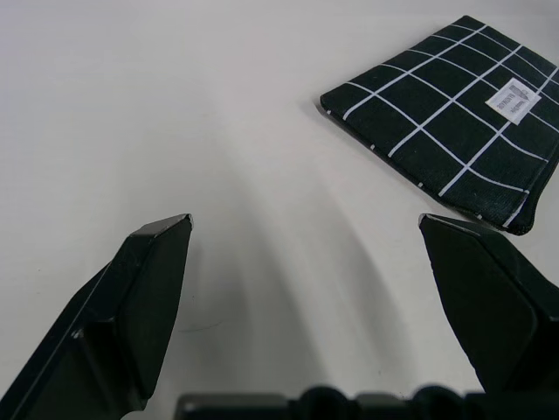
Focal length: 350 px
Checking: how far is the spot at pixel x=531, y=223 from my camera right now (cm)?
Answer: 18.2 centimeters.
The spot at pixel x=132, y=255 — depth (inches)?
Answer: 2.8 inches.
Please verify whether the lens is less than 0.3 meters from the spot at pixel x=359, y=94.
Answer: Yes.
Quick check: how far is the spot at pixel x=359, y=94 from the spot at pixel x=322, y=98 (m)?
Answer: 0.023 meters.
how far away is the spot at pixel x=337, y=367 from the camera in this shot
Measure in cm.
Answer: 12.8 centimeters.
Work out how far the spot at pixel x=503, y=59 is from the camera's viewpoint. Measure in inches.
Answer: 10.6 inches.
